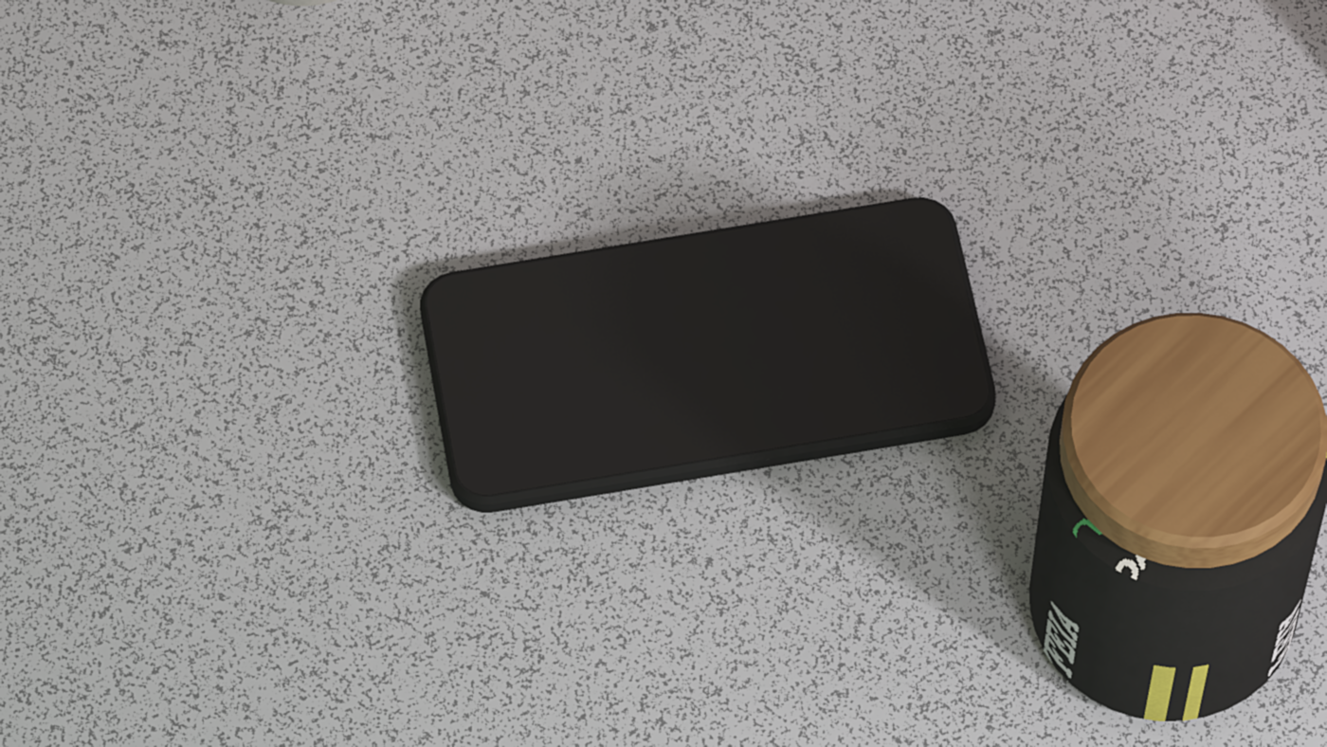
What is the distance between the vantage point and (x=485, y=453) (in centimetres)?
128.7

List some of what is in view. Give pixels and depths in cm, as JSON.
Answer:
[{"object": "jar", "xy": [1178, 517], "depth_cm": 116.8}]

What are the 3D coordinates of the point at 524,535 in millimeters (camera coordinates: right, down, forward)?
(-37, 43, 1285)

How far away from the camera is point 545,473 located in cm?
128.4

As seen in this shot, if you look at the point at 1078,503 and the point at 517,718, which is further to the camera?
the point at 517,718

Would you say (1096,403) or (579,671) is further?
(579,671)

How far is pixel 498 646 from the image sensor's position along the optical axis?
1270mm

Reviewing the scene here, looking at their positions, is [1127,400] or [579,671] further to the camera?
[579,671]

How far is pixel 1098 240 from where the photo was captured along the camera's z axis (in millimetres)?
1324

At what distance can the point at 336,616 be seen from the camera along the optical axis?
4.180ft

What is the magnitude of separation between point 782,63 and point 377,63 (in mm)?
113

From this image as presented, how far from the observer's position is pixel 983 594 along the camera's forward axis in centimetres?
127.5

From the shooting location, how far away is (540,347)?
4.270ft

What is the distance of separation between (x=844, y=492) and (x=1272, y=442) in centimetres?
15.1

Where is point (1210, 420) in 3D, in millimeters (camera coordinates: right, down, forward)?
(133, 11, 1180)

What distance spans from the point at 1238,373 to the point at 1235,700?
0.105 m

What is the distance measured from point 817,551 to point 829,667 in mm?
34

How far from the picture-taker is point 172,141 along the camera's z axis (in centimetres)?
134.2
